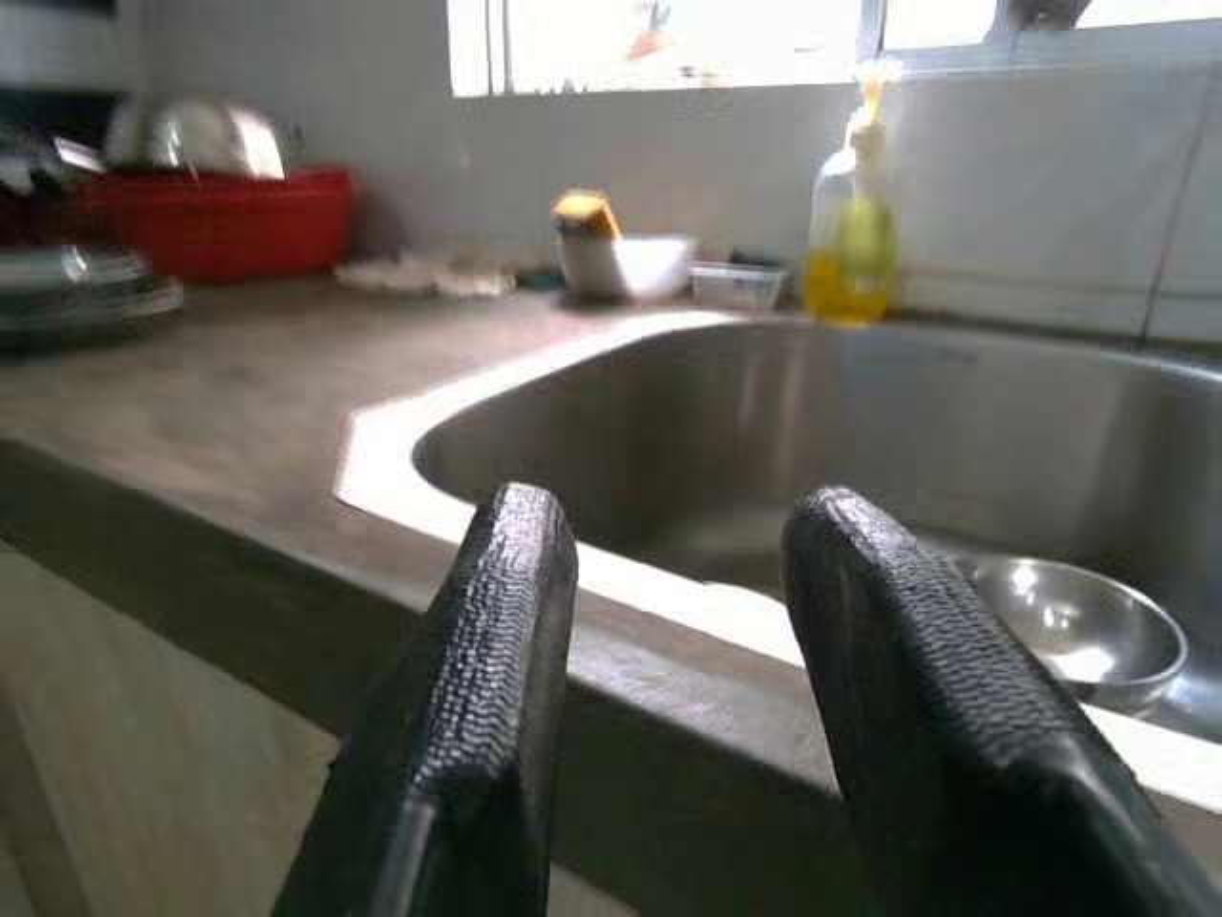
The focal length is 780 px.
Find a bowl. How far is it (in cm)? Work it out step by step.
Pixel: (1072, 621)
Endpoints: (991, 554), (1165, 688)
Size in pixels = √((1165 - 991)² + (688 - 554)²) = 220 px
Real size ≈ 14.1 cm
Depth = focal length · real size / size in pixels = 780 · 14.1 / 220 = 50.0 cm
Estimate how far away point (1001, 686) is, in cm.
6.1
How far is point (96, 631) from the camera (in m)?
0.46
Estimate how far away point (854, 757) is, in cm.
7.7
